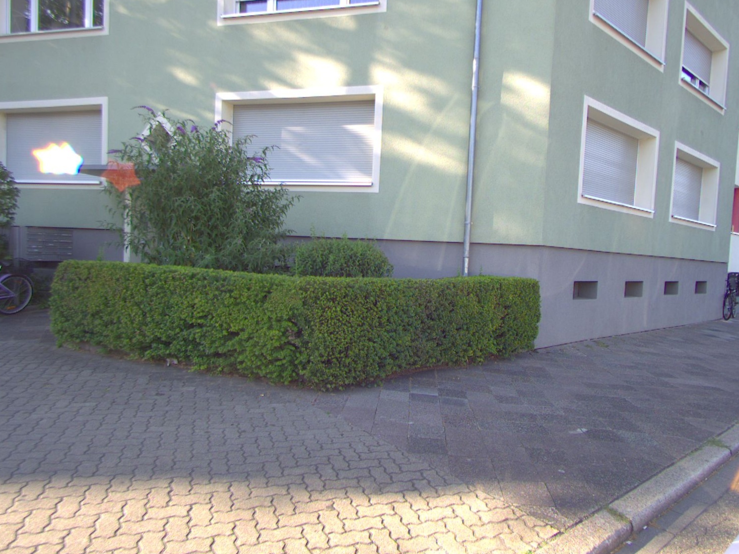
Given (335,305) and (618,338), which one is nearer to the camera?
(335,305)

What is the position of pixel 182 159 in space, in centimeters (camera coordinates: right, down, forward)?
(-234, -142, 619)

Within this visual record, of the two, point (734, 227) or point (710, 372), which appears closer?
point (710, 372)

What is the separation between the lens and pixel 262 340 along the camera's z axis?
4.90 meters

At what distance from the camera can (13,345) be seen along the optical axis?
592 cm

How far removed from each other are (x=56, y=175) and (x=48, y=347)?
612 centimetres

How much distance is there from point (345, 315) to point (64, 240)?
22.4ft

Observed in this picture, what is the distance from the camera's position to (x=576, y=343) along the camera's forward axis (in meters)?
8.32

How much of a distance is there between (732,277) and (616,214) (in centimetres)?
759

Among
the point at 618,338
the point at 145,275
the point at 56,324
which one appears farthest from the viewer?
the point at 618,338

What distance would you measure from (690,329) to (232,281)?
10337mm

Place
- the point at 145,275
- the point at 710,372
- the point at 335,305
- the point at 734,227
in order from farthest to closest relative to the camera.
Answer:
the point at 734,227
the point at 710,372
the point at 145,275
the point at 335,305

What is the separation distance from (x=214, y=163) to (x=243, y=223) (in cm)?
118

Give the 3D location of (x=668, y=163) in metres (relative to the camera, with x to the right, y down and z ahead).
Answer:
(6.32, -2.30, 10.40)

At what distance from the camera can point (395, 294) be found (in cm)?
533

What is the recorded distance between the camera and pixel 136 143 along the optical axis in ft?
19.5

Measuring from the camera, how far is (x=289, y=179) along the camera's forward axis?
9.06 metres

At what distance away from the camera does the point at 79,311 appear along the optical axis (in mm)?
5696

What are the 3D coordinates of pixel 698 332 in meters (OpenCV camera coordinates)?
(7.08, 1.15, 10.59)

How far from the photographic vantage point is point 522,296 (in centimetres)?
697

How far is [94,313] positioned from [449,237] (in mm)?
5134

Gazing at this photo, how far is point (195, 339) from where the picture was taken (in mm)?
5220
